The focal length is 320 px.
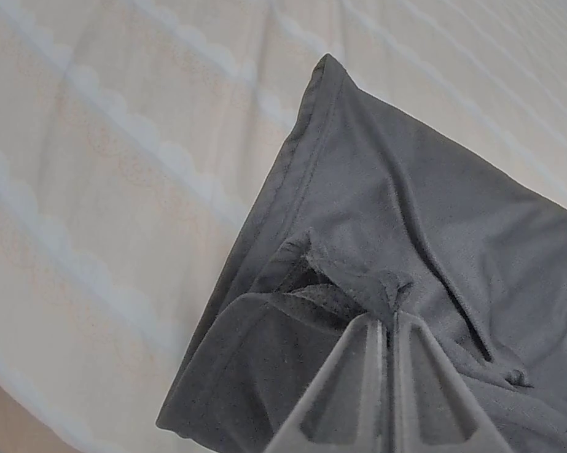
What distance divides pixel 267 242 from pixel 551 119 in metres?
0.391

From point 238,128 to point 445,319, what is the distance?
184 mm

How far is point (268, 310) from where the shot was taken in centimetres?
15.6

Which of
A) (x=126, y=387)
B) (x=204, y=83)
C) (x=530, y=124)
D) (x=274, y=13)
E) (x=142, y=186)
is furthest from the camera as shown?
(x=530, y=124)

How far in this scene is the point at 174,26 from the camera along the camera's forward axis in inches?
8.40

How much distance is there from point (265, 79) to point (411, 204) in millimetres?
137

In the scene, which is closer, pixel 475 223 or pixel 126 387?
pixel 126 387

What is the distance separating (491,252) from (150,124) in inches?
10.11

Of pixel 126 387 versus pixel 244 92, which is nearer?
pixel 126 387

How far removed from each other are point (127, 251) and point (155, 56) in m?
0.130

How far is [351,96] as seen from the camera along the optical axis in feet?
0.687

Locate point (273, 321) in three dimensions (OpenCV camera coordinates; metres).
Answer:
(-0.006, 0.044, 0.151)

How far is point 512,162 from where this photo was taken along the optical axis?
0.838 ft

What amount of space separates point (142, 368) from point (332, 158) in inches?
6.36

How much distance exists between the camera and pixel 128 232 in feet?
0.581

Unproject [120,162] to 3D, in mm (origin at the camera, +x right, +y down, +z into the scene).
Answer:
(-97, -33, 184)

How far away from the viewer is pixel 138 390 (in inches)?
6.25

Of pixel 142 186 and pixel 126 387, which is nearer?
pixel 126 387

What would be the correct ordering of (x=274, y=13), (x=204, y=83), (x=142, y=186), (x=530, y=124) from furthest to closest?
1. (x=530, y=124)
2. (x=274, y=13)
3. (x=204, y=83)
4. (x=142, y=186)

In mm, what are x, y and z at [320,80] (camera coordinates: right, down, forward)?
(23, -103, 211)

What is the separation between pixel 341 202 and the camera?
0.655ft

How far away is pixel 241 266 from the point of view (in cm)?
18.1

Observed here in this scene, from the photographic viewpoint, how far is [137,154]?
0.188m
